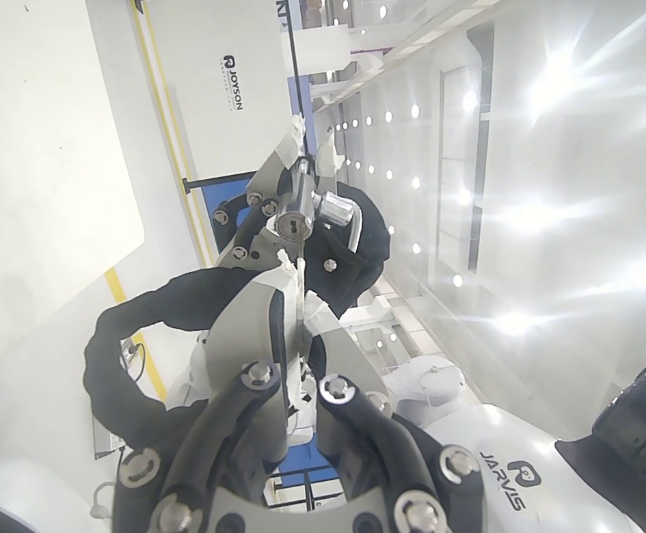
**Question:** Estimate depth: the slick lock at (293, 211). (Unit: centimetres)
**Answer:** Its depth is about 16.1 cm.

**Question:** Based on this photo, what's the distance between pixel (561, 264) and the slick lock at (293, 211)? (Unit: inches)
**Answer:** The distance is about 179.6 in.

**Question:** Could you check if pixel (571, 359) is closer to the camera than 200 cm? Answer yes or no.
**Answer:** No.

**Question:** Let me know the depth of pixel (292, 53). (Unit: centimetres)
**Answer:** The depth is 267.5 cm.

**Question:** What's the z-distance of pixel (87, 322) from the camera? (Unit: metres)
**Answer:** Maybe 1.306 m.

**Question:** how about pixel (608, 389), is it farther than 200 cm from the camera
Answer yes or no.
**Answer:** Yes.

